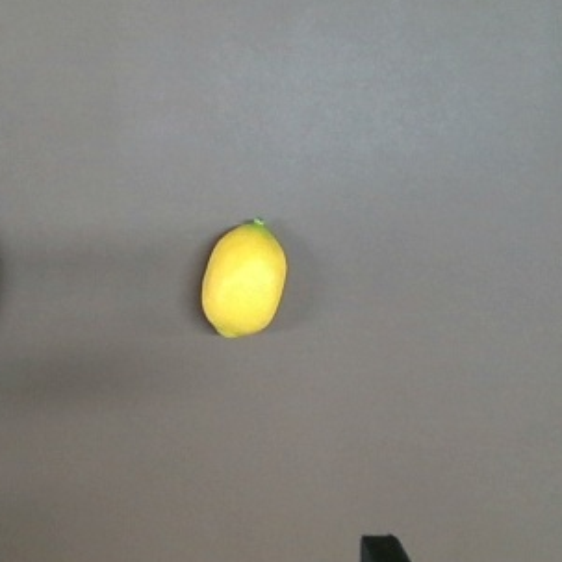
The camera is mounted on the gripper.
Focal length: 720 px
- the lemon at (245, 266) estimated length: 9.0 centimetres
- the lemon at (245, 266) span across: 5.8 centimetres
